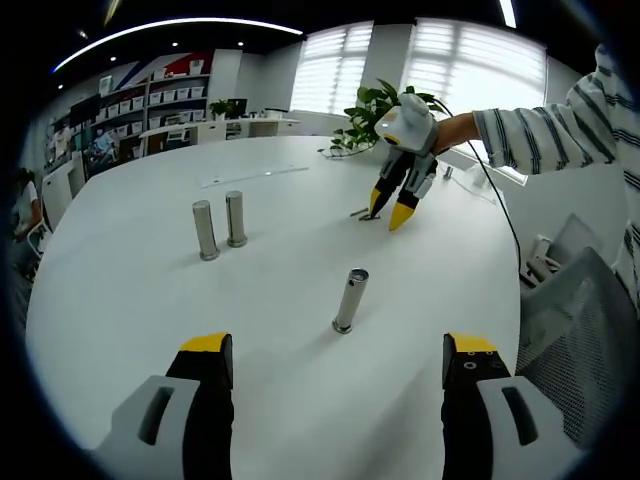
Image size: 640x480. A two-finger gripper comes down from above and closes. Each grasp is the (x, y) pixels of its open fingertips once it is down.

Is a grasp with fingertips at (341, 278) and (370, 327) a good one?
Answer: Yes

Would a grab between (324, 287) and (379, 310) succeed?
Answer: Yes

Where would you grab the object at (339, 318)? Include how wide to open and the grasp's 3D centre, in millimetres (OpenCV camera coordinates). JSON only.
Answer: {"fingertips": [[332, 318], [366, 289]], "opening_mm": 44, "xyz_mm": [13, 46, 159]}

